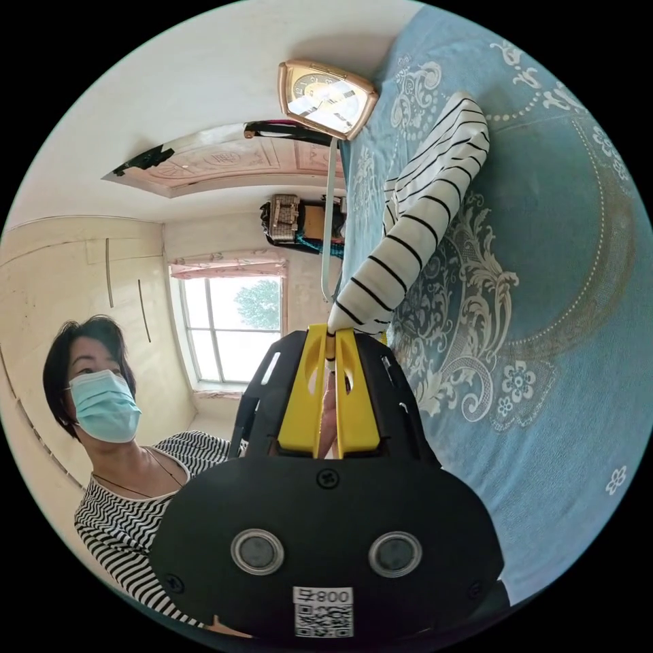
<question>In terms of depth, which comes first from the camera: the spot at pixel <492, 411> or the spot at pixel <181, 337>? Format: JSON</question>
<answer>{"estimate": "spot at pixel <492, 411>"}</answer>
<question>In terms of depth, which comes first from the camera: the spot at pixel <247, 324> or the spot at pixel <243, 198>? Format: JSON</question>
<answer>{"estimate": "spot at pixel <243, 198>"}</answer>
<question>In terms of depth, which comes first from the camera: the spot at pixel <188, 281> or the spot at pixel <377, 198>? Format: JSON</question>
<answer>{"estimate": "spot at pixel <377, 198>"}</answer>
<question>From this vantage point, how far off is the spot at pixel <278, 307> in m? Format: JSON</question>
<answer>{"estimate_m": 3.79}</answer>
